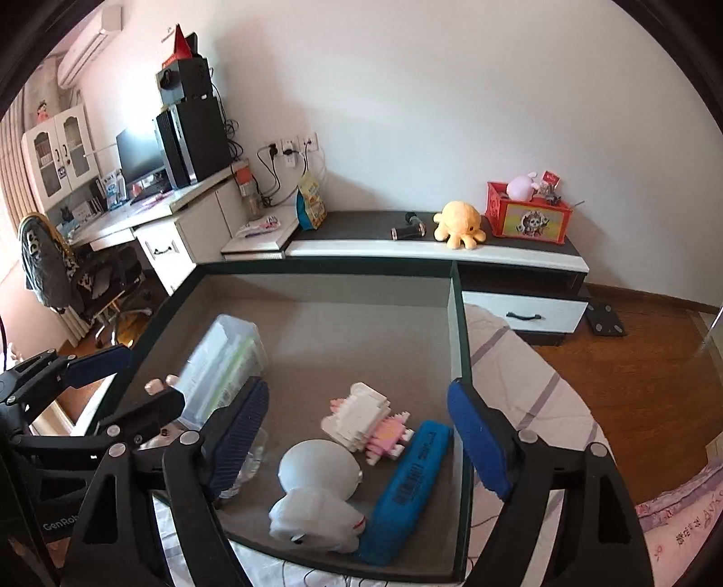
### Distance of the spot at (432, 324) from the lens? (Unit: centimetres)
I'd estimate 24.7cm.

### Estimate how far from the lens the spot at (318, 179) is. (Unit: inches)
Looks like 45.4in.

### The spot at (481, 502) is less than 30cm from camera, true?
yep

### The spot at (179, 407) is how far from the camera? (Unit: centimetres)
Approximately 11.3cm.

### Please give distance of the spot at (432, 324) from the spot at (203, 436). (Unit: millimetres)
Straight line: 216mm.

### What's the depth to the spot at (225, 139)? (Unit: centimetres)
It's about 98.9cm away.

